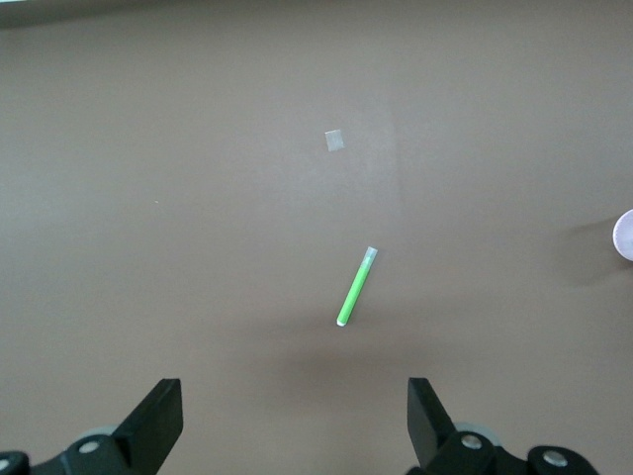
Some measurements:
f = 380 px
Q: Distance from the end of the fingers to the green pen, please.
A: About 0.431m
